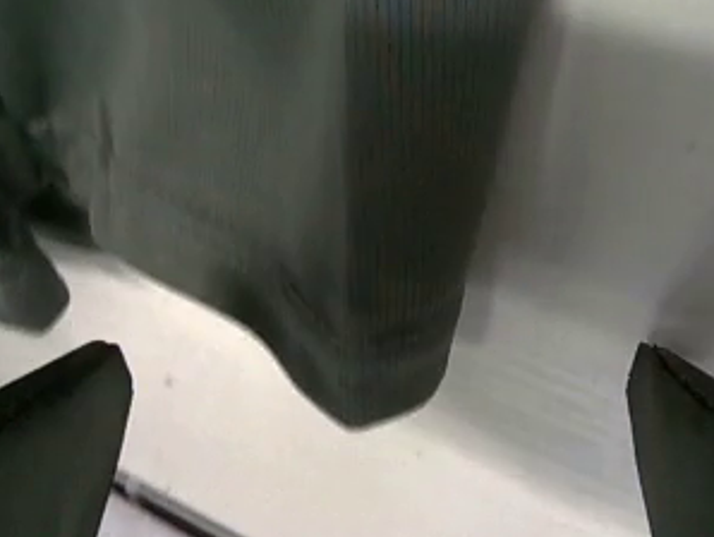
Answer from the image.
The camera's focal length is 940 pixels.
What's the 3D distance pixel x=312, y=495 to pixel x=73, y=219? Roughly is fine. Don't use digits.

nine centimetres

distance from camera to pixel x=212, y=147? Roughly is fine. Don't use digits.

sixteen centimetres

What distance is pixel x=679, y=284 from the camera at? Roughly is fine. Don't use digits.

thirteen centimetres

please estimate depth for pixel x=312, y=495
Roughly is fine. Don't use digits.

twenty-five centimetres

